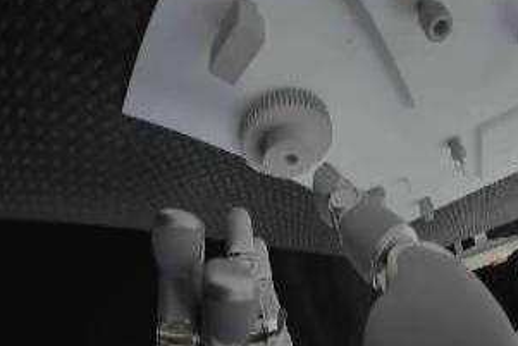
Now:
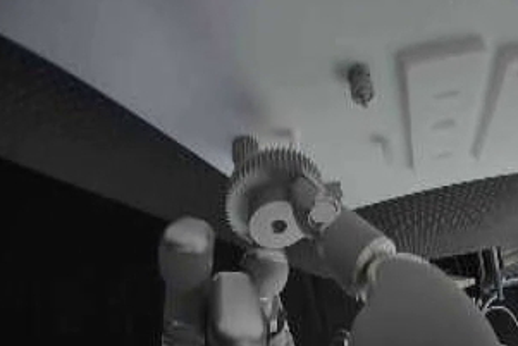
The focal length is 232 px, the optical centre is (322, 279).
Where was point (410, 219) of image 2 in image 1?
[475, 206]
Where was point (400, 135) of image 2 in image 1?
[472, 162]
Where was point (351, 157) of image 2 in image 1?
[440, 181]
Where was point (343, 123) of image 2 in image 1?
[438, 165]
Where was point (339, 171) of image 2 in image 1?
[430, 190]
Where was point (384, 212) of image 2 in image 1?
[456, 206]
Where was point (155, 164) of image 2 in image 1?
[300, 213]
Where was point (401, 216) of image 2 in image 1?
[468, 205]
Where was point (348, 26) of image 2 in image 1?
[451, 121]
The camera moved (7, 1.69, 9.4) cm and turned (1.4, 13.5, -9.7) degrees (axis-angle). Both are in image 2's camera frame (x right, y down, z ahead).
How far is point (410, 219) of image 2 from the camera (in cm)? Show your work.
In image 1: (475, 206)
Lens distortion: too large to triangulate
Estimated depth ≈ 34.7 cm
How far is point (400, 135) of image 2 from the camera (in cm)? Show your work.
In image 1: (472, 162)
Lens distortion: too large to triangulate
Estimated depth ≈ 16.8 cm
